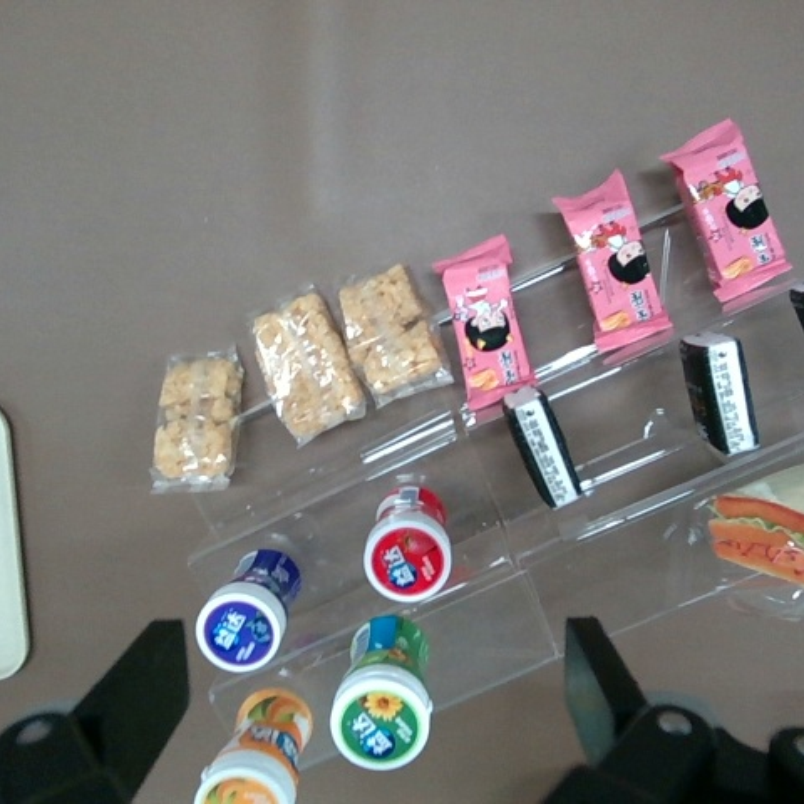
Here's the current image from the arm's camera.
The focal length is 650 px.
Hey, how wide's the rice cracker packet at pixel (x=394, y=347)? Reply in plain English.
7.1 cm or so.

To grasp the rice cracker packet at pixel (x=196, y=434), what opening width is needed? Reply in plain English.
I'd put it at 6.4 cm.

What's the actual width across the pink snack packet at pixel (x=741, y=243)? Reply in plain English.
I'd say 5.2 cm.

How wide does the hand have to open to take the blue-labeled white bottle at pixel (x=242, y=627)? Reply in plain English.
Probably around 5.0 cm.

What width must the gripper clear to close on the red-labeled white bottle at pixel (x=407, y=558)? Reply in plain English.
About 5.1 cm.

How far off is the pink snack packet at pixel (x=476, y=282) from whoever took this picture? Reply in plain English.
Looks like 48.4 cm.

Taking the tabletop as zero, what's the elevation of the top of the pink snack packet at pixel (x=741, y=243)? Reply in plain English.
It reaches 5.8 cm.

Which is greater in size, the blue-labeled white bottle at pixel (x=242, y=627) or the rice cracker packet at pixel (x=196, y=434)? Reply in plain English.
bigger is the rice cracker packet

